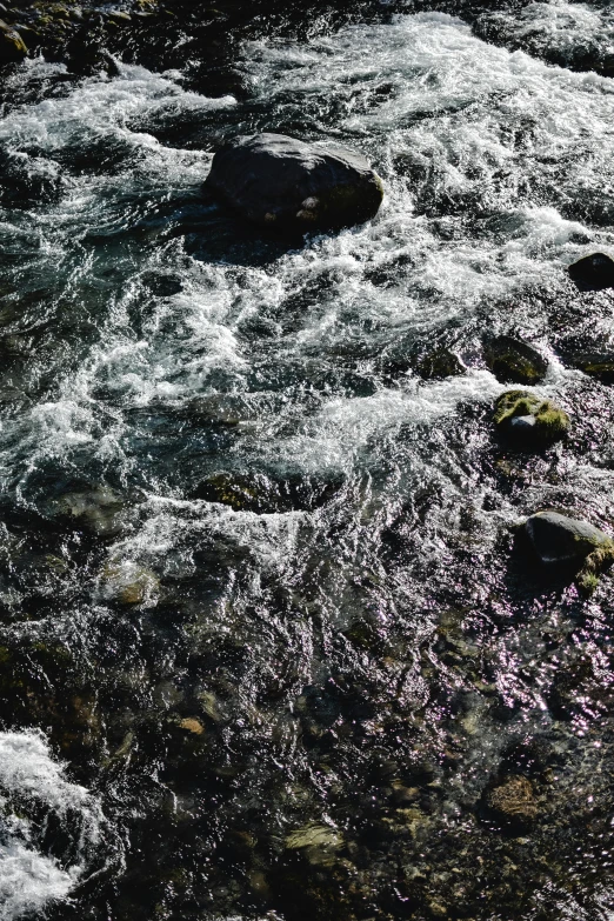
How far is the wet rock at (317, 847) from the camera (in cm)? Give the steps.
Opposite edges: (284, 844), (344, 844)
Real size ≈ 36.1 cm
Apparent size = 344 - 284 = 60 px
Focal length ≈ 840 px
Depth = focal length · real size / apparent size = 840 · 36.1 / 60 = 505.4 cm
